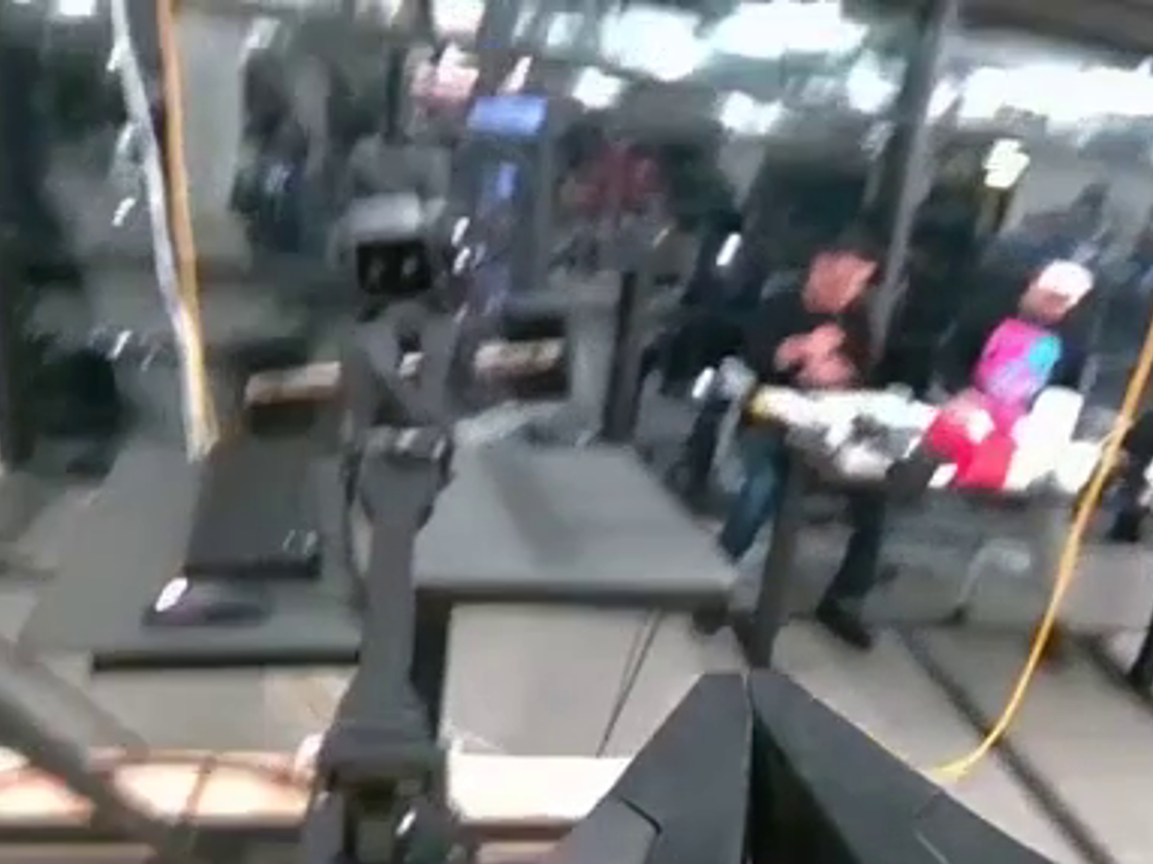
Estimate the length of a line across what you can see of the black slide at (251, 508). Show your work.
True size ≈ 15.8 cm
Endpoints: (197, 508), (320, 508)
Apparent size = 320 - 197 = 123 px
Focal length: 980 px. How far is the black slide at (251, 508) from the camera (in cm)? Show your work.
Distance = focal length * true size / apparent size = 980 * 15.8 / 123 = 125.9 cm
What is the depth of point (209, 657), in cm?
104.3
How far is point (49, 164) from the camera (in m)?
3.157
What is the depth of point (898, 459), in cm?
268.0
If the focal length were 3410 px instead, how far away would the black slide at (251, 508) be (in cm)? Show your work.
Distance = focal length * true size / apparent size = 3410 * 15.8 / 123 = 438.0 cm
